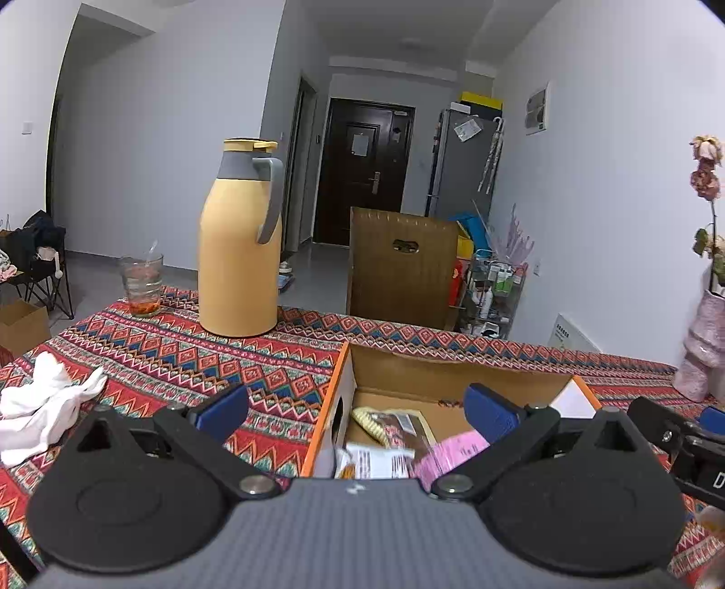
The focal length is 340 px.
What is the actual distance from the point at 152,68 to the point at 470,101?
2.979m

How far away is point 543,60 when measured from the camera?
5.294 feet

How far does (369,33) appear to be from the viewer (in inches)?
113.65

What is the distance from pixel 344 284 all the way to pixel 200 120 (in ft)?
6.581

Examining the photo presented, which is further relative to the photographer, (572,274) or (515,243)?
(515,243)

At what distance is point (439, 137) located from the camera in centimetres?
273.4

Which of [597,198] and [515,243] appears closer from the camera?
[597,198]

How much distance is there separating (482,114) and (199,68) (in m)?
2.528

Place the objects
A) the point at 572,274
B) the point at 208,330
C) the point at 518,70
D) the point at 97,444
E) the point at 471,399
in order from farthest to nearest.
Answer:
the point at 518,70
the point at 572,274
the point at 208,330
the point at 471,399
the point at 97,444

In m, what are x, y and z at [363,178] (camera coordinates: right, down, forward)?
(0.087, -1.731, 4.497)

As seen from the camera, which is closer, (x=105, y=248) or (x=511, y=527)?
(x=511, y=527)

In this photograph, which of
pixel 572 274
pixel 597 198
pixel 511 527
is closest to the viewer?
pixel 511 527

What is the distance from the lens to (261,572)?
0.119ft

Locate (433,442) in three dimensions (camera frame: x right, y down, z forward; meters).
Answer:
(0.084, 0.155, 0.348)

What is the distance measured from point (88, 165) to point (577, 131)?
13.418 feet

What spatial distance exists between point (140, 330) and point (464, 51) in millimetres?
3993

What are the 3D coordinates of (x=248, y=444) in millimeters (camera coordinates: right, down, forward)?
(-112, 146, 316)

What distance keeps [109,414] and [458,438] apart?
1.073 feet

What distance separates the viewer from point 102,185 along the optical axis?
8.303 ft

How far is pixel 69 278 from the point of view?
2.327 meters

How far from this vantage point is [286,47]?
7.464ft

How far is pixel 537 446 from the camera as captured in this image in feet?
0.239

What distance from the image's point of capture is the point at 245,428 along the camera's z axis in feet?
1.109
